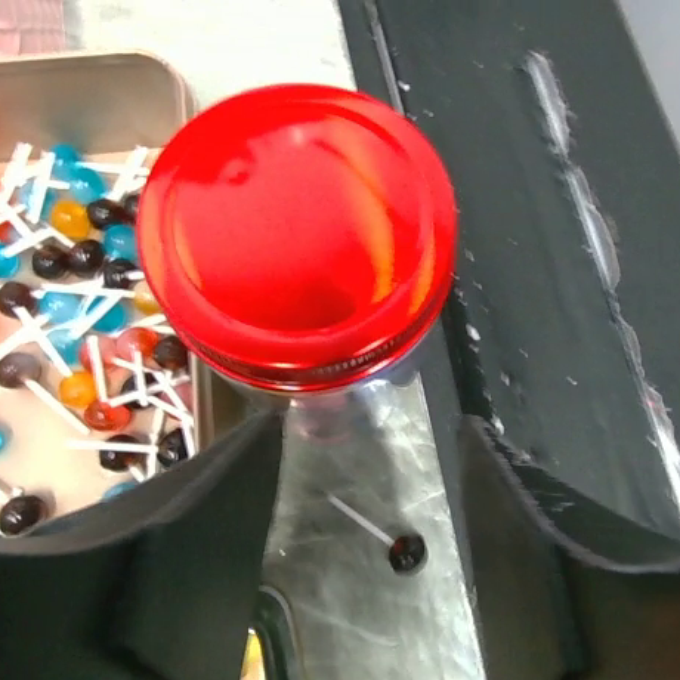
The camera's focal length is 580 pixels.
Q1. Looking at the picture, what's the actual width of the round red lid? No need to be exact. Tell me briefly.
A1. 64 millimeters, roughly.

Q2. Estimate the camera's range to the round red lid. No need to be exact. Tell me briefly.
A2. About 119 millimeters.

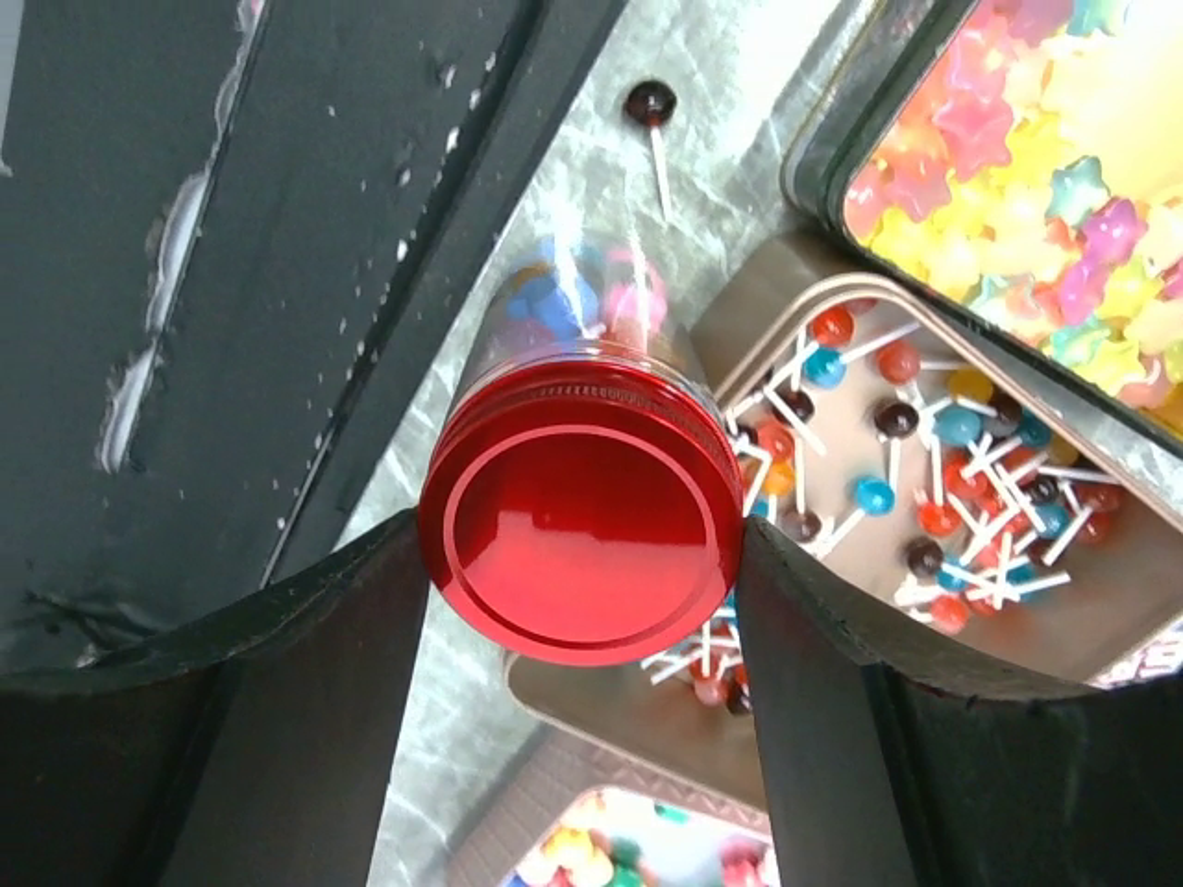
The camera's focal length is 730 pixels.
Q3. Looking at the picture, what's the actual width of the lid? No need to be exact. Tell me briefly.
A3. 58 millimeters, roughly.

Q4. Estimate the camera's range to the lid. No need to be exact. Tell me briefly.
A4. About 133 millimeters.

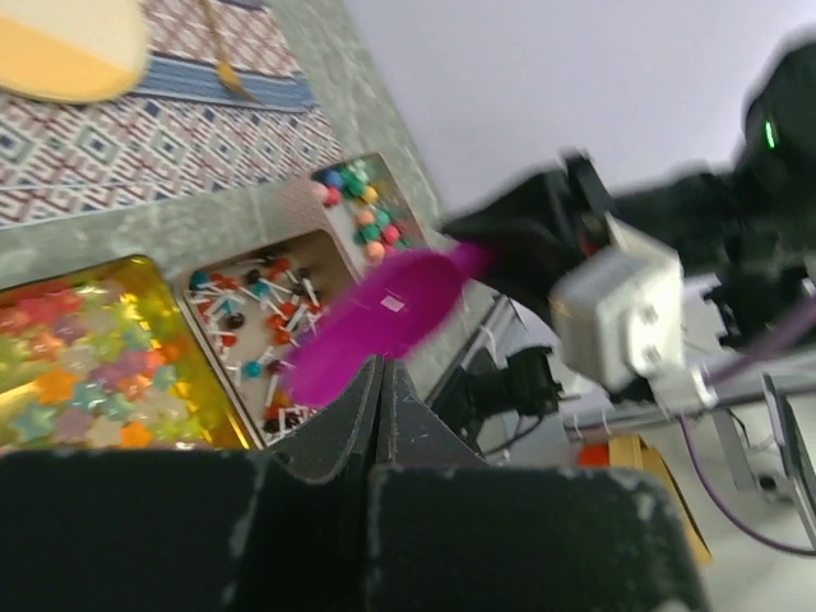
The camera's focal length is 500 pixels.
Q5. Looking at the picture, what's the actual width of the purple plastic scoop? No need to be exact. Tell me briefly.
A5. 52 millimeters, roughly.

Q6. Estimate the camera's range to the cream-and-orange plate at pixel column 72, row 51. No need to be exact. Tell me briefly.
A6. About 379 millimeters.

